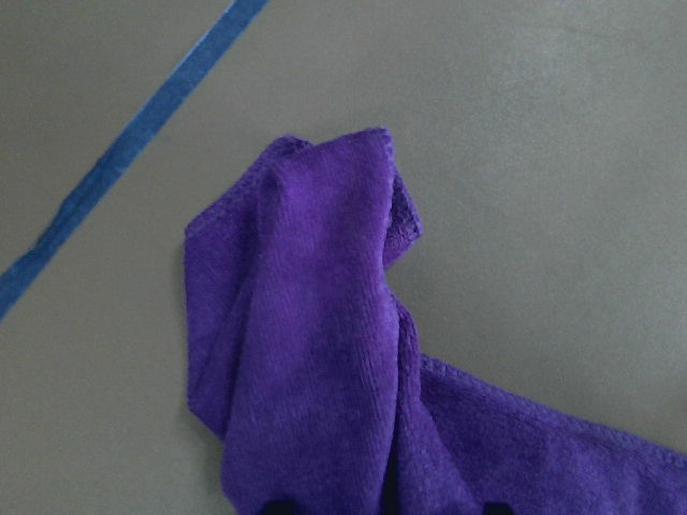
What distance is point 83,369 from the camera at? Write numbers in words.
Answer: Sixteen centimetres.
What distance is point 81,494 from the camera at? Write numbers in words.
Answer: Sixteen centimetres.
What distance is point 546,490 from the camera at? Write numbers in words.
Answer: Sixteen centimetres.
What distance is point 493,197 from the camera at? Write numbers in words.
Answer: Eighteen centimetres.
